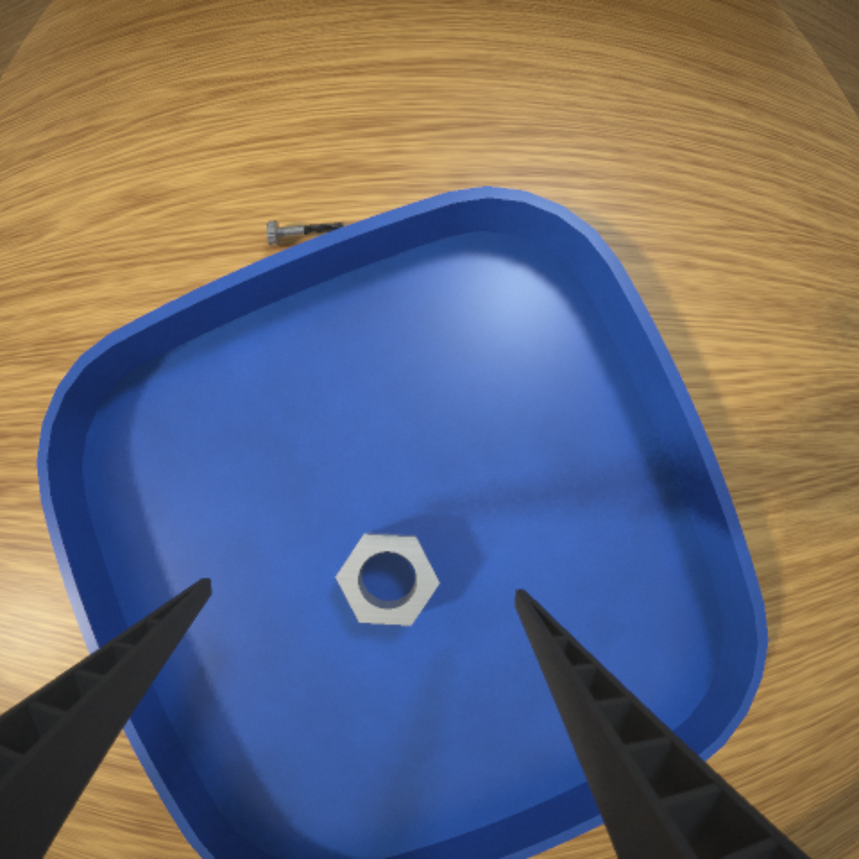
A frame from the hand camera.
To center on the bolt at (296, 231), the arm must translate left.
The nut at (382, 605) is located 4.6 centimeters from the end effector's fingertips.
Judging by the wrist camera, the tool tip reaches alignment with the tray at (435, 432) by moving up.
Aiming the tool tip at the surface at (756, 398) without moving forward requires 18.8 centimeters right and 5.2 centimeters up.
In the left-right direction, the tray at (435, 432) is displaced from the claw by 2.6 centimeters right.
